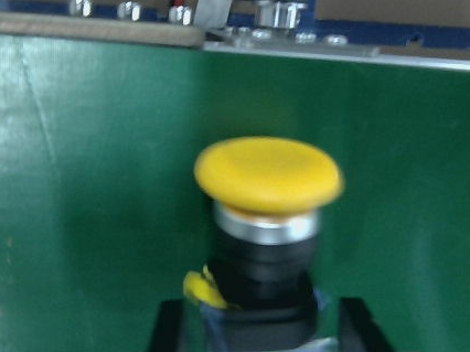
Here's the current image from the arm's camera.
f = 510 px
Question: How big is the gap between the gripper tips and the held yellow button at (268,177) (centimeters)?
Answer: 5.8 cm

